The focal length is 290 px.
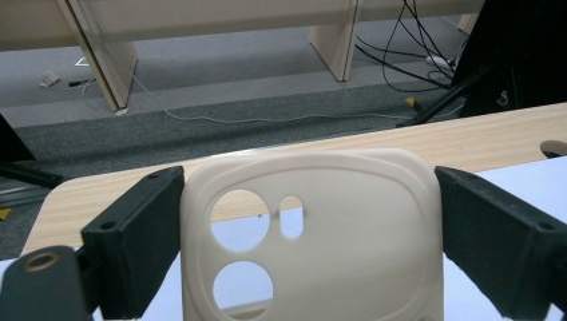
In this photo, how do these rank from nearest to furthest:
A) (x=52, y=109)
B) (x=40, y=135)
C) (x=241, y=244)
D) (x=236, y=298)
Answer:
(x=236, y=298), (x=241, y=244), (x=40, y=135), (x=52, y=109)

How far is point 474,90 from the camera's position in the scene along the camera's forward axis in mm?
1252

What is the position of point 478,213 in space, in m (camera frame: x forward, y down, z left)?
(0.077, 0.014, -0.052)

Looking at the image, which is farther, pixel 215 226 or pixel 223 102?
pixel 223 102

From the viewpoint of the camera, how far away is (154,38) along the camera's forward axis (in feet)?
4.323

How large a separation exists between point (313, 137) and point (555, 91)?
0.907 metres

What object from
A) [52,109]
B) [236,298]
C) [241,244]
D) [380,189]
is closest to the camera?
[380,189]

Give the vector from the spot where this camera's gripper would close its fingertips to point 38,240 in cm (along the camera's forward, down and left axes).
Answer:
(13.3, 6.0, 21.9)

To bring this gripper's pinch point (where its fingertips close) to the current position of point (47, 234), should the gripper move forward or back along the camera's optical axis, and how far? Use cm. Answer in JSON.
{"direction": "forward", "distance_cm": 13.6}

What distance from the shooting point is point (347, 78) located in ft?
5.413

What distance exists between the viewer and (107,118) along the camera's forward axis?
142.2 cm

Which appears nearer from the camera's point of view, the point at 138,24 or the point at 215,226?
the point at 215,226

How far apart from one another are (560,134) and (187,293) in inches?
17.93

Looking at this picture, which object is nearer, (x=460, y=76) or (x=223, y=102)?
(x=460, y=76)

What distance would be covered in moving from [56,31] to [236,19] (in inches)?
28.79

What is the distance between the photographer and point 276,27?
1.425m

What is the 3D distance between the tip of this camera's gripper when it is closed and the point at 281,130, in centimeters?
126.0

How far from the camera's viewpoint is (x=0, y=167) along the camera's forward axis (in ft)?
3.071

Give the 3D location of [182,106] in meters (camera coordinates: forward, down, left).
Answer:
(1.494, -0.282, 0.519)

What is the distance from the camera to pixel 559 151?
338mm

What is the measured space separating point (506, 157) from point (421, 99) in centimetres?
132.6

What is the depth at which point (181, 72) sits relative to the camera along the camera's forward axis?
1747 millimetres

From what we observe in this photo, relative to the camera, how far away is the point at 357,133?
53.09 inches

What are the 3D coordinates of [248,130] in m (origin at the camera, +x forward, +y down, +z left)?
(1.366, -0.144, 0.165)

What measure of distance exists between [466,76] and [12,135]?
1.806m

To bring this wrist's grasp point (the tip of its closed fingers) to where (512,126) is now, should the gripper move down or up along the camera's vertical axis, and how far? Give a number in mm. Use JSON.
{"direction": "up", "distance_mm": 51}

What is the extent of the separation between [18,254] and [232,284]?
3.717 ft
